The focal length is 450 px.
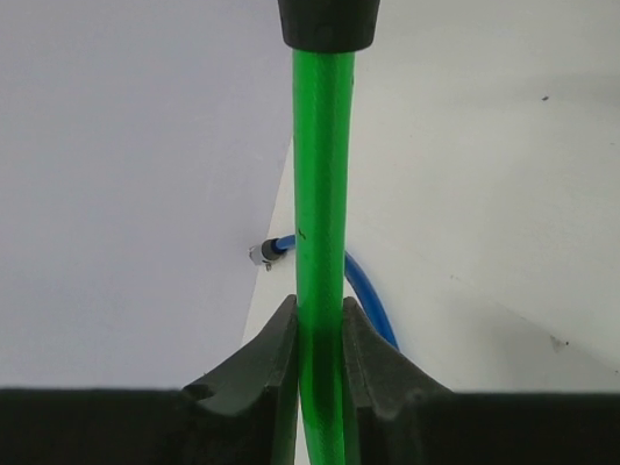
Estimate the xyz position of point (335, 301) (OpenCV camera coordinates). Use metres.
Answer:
(0.006, 0.017, 0.113)

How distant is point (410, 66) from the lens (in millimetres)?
327

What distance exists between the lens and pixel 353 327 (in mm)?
112

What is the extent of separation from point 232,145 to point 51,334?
0.999ft

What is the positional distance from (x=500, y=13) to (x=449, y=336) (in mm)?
180

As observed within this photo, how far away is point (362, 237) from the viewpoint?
351mm

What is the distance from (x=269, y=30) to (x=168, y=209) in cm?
23.6

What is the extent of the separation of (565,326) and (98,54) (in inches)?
19.28

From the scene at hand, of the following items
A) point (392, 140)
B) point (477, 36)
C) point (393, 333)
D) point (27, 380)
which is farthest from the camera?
point (27, 380)

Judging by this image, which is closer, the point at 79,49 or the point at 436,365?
the point at 436,365

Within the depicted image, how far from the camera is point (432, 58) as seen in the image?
302mm

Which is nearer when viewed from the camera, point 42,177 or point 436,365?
point 436,365

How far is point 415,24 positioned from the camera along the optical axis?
1.081ft

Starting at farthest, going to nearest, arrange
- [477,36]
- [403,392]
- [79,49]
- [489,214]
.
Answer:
[79,49], [477,36], [489,214], [403,392]

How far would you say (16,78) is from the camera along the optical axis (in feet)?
1.51

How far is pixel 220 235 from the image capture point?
0.57 metres

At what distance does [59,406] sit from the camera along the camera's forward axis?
0.03 meters

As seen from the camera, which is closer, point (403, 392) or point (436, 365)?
point (403, 392)

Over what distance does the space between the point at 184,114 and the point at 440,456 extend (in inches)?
20.81

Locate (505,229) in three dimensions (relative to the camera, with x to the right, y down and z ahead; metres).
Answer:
(0.096, -0.001, 0.216)

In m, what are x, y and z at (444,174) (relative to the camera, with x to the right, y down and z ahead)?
(0.081, -0.034, 0.269)

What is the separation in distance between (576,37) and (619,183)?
0.07 m

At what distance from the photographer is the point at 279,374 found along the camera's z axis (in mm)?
83
